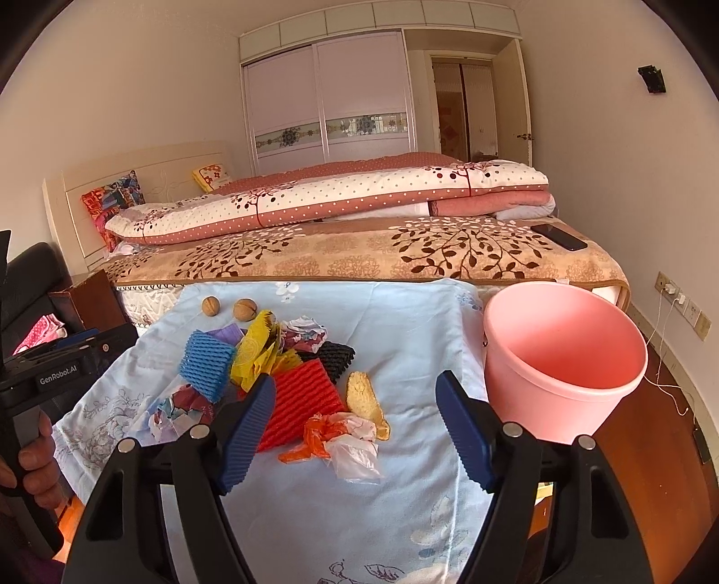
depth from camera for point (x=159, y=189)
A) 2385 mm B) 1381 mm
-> B
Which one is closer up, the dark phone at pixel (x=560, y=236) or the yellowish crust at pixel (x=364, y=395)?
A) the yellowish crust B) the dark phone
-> A
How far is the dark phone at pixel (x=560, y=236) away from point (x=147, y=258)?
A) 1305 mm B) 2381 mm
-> A
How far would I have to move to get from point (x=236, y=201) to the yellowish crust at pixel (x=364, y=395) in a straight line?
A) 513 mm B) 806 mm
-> B
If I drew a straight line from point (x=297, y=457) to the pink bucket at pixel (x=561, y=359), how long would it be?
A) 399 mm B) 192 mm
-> A
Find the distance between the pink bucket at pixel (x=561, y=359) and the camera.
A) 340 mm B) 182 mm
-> A
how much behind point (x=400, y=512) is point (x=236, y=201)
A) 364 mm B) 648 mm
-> B
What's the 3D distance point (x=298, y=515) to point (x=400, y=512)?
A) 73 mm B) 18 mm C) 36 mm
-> A
